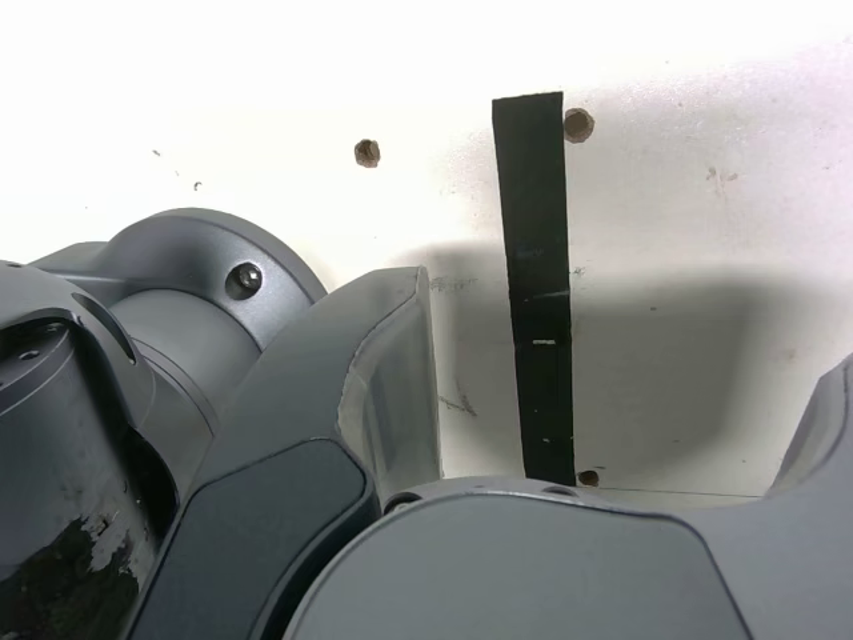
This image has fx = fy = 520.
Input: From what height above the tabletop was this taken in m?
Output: It's 0.162 metres up.
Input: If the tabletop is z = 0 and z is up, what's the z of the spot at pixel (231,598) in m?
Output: Its height is 0.132 metres.
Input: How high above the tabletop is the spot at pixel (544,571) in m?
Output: Its height is 0.127 metres.
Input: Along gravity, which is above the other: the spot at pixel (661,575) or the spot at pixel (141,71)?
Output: The spot at pixel (661,575) is higher.
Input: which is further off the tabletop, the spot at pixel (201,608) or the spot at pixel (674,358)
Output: It's the spot at pixel (201,608).
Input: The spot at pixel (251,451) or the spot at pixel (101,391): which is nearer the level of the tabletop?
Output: The spot at pixel (101,391) is lower.
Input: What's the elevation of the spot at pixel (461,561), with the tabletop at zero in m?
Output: It's 0.127 metres up.
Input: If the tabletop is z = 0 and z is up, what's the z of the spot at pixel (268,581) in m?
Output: It's 0.130 metres up.
